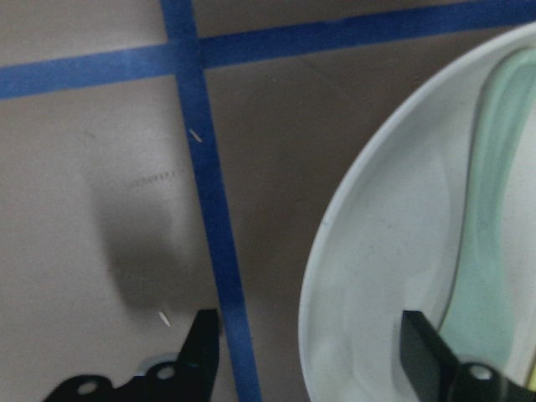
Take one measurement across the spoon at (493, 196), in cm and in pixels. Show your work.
Actual span ≈ 14.2 cm
Endpoints: (473, 355), (511, 55)
Apparent span = sqrt((511 - 473)^2 + (355 - 55)^2) = 302 px
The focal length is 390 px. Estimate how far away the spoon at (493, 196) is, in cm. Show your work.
Depth = focal length * actual span / apparent span = 390 * 14.2 / 302 = 18.3 cm
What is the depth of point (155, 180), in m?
0.152
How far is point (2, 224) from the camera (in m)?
0.148
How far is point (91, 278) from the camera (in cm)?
15.9
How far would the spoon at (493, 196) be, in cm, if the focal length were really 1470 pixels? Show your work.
Depth = focal length * actual span / apparent span = 1470 * 14.2 / 302 = 69.1 cm
